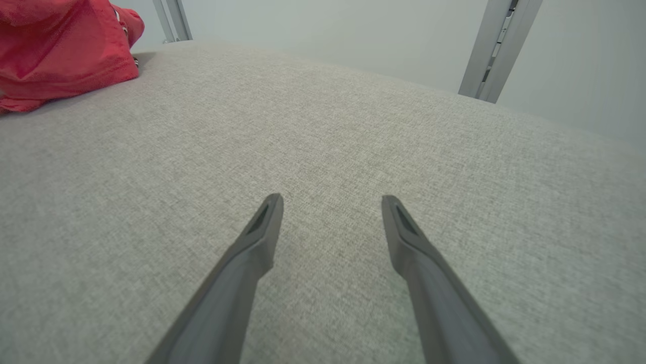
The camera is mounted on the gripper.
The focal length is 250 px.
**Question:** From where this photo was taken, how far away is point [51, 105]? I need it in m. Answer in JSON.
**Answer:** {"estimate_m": 0.234}

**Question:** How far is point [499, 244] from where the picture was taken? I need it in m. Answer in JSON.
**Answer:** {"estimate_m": 0.108}

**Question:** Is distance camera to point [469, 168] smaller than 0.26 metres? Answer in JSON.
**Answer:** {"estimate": true}

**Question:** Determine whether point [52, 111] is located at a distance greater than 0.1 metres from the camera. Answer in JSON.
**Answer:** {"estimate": true}

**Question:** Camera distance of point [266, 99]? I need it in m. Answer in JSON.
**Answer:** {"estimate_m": 0.217}

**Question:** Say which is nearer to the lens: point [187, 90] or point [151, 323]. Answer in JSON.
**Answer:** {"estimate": "point [151, 323]"}

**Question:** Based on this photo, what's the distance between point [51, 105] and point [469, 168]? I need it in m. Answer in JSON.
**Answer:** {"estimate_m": 0.374}

